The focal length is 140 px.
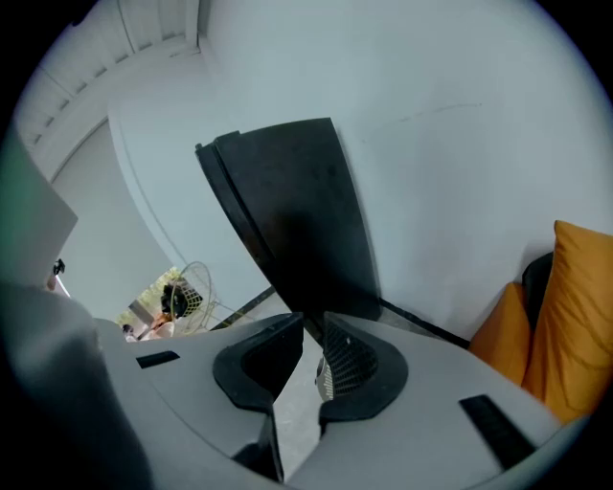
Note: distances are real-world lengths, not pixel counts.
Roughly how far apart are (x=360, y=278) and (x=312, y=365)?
23.73 inches

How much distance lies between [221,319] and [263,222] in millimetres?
1373

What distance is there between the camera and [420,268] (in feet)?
1.470

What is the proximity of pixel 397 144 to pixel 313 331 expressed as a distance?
0.646 meters

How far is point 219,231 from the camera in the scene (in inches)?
40.94

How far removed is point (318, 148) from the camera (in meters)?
0.367

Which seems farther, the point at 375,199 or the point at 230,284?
the point at 230,284

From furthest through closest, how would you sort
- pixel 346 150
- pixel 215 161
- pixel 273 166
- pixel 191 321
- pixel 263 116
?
pixel 191 321
pixel 263 116
pixel 346 150
pixel 273 166
pixel 215 161

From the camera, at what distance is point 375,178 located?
16.13 inches

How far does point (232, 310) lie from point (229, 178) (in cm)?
135.1

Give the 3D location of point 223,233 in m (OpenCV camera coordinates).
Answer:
(-0.704, -0.099, 1.056)

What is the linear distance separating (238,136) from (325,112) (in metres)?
0.313

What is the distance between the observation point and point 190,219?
0.911 metres

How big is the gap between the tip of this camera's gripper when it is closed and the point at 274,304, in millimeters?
1306

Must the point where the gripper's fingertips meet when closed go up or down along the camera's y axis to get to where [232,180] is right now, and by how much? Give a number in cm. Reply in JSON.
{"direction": "up", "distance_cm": 19.3}

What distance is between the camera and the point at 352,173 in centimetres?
46.9

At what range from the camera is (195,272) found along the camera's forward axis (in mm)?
1010

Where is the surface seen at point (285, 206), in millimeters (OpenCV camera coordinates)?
(-64, -98, 352)

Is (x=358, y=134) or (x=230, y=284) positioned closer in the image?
(x=358, y=134)

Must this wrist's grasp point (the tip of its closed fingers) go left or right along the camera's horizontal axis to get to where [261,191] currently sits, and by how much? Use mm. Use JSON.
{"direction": "left", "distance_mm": 110}

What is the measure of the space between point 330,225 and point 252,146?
30.0 cm

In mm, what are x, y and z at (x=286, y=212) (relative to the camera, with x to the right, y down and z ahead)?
(-62, -82, 357)

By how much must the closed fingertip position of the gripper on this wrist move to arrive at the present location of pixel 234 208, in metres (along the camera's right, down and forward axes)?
(-0.162, -0.135, 0.184)

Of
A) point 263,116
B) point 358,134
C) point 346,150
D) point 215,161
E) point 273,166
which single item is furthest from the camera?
point 263,116

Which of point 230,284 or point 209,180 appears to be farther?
point 230,284

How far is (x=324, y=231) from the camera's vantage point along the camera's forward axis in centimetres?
43.0

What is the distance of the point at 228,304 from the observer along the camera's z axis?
119.5 cm
